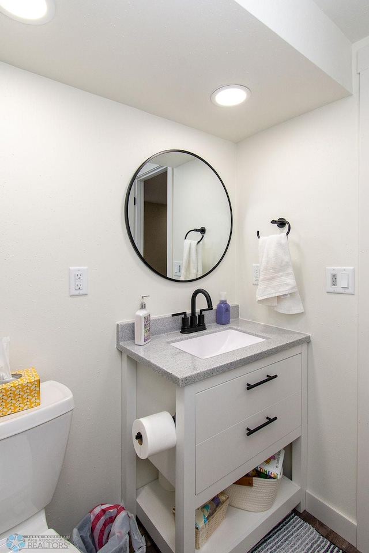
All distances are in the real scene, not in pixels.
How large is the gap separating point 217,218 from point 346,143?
76 centimetres

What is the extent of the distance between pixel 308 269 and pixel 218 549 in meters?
1.30

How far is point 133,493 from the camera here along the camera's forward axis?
1415mm

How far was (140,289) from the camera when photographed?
1.49 m

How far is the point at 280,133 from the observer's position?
163 cm

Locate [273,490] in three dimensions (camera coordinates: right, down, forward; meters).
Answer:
(0.42, 1.02, 1.38)

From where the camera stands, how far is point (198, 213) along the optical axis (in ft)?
5.59

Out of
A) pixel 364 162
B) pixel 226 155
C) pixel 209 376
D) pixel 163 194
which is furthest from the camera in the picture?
pixel 226 155

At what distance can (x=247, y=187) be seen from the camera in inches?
72.1

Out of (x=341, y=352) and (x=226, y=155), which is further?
(x=226, y=155)

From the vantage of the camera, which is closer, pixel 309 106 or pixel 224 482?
pixel 224 482

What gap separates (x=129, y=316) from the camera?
1.45 meters

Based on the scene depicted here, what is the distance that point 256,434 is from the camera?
4.14 feet

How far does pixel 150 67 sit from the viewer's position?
1147 millimetres

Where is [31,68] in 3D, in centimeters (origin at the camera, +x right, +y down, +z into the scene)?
(-60, -82, 115)

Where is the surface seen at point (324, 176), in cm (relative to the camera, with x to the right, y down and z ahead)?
(69, -50, 144)

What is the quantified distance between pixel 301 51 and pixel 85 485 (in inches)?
79.5

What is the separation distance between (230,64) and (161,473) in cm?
179

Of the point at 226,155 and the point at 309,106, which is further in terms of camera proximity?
the point at 226,155

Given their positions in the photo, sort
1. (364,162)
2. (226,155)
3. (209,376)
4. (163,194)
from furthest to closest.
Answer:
1. (226,155)
2. (163,194)
3. (364,162)
4. (209,376)

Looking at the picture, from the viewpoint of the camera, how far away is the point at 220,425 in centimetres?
112

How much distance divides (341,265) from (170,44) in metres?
1.16

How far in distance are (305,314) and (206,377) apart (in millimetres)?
750
